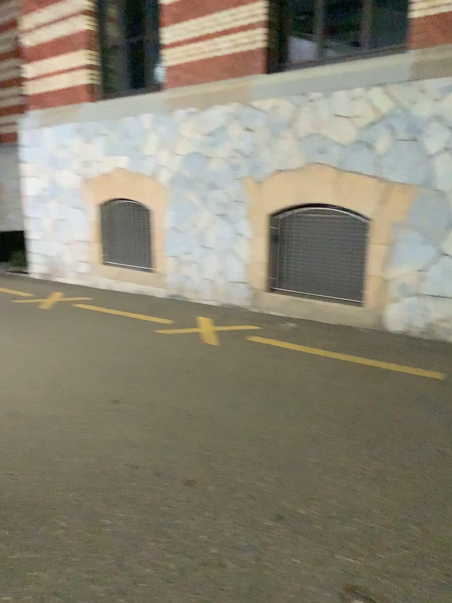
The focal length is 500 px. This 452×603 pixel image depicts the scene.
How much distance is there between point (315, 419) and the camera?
11.3ft

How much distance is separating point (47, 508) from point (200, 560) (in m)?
0.90

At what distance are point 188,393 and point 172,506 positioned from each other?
1425 millimetres

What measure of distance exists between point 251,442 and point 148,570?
3.86 feet

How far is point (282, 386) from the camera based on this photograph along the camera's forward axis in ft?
13.2

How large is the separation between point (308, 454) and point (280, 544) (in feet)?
2.63

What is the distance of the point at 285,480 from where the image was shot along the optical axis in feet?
9.02

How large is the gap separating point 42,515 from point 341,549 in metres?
1.47

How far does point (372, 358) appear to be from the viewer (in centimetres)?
460

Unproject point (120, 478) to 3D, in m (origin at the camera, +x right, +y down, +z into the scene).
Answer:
(-0.59, 1.03, 2.82)

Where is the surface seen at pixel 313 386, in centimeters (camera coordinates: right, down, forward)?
(71, 73, 402)

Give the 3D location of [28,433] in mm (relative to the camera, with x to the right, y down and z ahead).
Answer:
(-1333, 938, 3387)

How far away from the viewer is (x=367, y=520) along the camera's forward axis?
2400 mm

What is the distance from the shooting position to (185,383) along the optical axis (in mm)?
4141

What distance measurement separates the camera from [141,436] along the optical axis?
130 inches

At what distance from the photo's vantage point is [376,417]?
3465 mm

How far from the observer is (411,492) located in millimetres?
2605
